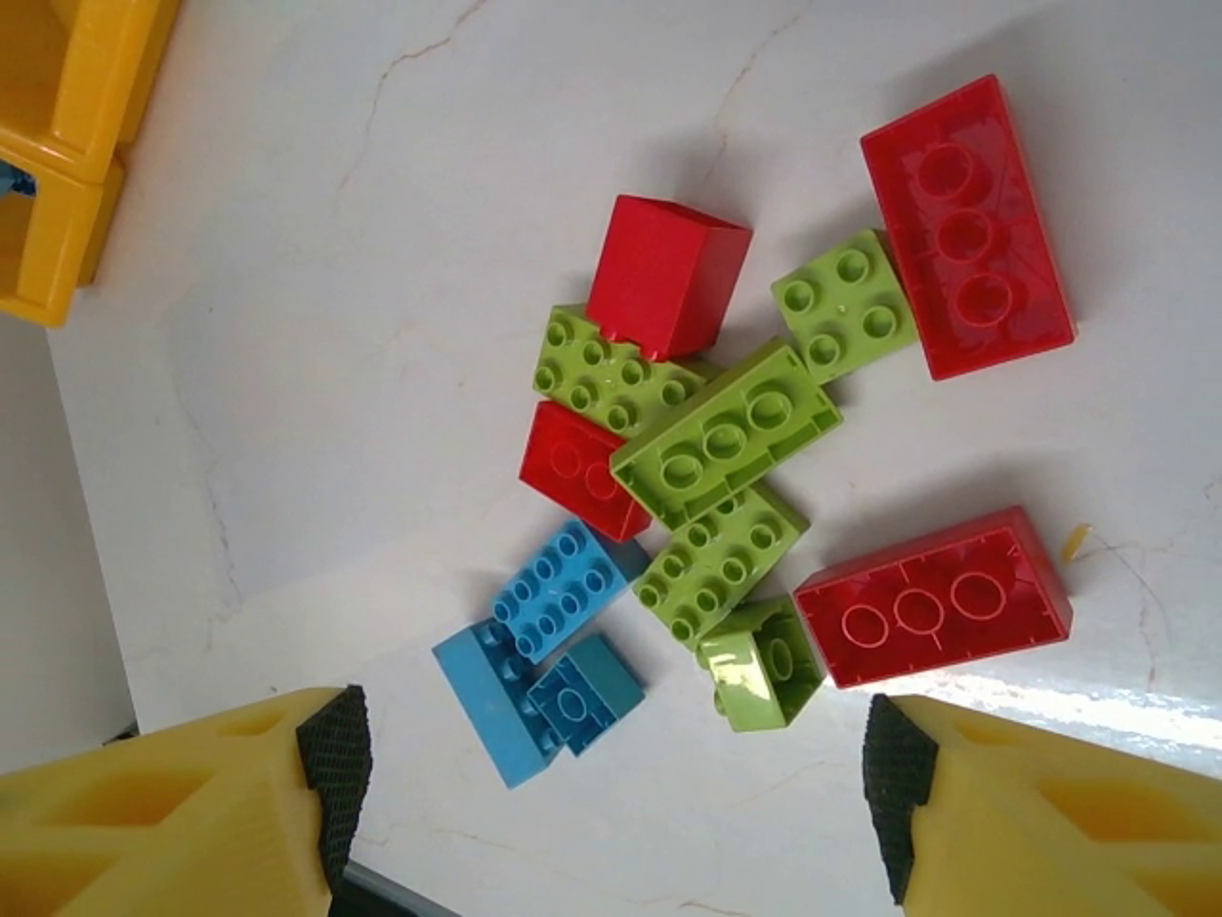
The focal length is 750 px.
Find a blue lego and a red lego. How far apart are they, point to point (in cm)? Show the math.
Blue lego: at (579, 572), depth: about 27.4 cm
Red lego: at (948, 170), depth: about 17.9 cm
Gap in the image plane: about 14.4 cm
Depth gap = 27.4 - 17.9 = 9.5 cm
Distance = sqrt(gap in the image plane^2 + depth gap^2) = sqrt(14.4^2 + 9.5^2) = 17.3 cm
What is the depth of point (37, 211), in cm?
41.0
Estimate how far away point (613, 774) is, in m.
0.309
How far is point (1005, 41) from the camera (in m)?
0.184
